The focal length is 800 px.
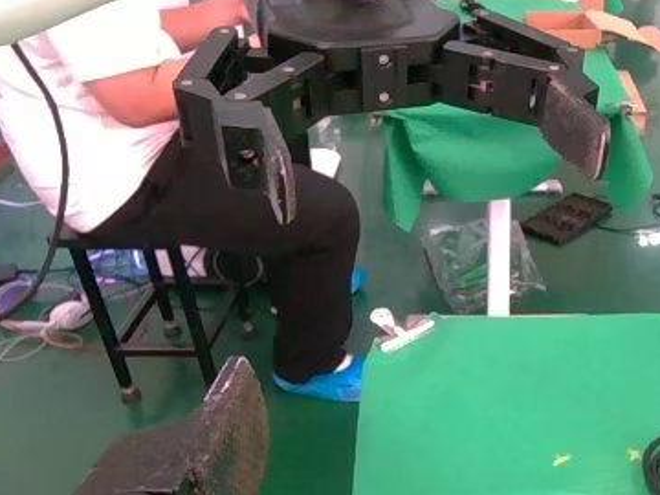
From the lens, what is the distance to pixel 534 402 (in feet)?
2.577

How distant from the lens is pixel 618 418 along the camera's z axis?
747 mm

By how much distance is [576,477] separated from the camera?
685 mm

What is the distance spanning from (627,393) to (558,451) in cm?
11.9

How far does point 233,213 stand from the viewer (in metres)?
1.245

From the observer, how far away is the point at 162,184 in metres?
1.200

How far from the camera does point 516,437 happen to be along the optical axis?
74.1cm

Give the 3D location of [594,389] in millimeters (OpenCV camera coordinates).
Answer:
(274, 146, 790)

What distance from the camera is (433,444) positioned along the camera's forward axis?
2.457 feet

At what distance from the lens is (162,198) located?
121.1 cm

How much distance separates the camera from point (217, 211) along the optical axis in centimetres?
123.7

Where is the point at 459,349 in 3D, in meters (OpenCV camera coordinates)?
(0.145, 0.114, 0.881)

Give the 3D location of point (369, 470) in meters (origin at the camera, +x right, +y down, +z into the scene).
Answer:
(0.037, 0.206, 0.730)

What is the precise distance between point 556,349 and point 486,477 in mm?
218

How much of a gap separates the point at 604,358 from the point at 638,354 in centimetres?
4.1
